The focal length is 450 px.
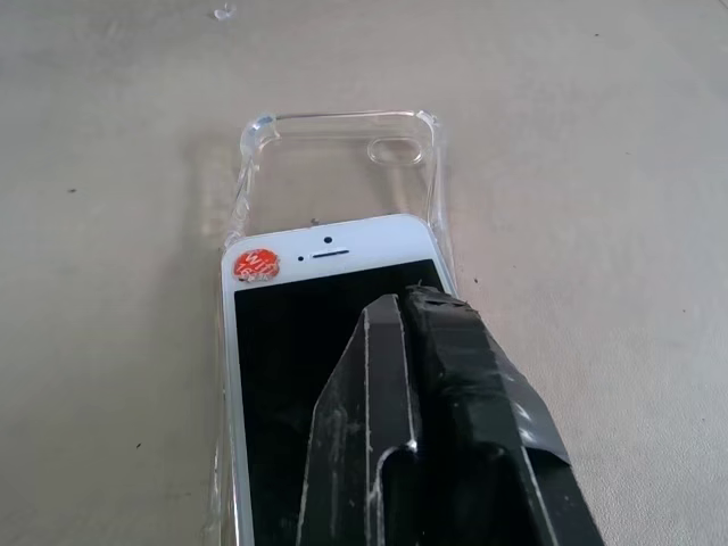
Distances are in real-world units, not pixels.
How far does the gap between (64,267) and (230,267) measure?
2.00 inches

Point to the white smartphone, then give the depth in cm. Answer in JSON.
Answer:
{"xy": [327, 245], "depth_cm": 12.4}

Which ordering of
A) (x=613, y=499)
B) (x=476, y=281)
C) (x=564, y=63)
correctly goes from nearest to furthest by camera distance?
(x=613, y=499), (x=476, y=281), (x=564, y=63)

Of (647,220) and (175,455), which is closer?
(175,455)

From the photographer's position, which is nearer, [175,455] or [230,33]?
[175,455]

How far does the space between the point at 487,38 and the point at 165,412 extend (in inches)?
6.76

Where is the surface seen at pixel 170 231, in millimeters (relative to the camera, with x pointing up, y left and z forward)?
(12, 56, 134)

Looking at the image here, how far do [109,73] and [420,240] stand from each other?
0.134 metres

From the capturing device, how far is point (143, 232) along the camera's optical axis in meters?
0.133

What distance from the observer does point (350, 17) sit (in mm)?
177

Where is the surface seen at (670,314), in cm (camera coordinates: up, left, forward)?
(-1.2, -8.5, 12.1)

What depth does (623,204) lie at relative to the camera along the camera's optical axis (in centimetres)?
13.8

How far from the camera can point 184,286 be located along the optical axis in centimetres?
12.5

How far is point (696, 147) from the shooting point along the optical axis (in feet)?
0.491

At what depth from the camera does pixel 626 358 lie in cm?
11.5

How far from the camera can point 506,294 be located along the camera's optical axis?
12.4 cm

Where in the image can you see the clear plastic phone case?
[331,159]

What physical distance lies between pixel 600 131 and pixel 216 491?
0.160m

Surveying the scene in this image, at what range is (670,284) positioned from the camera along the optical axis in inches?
4.94
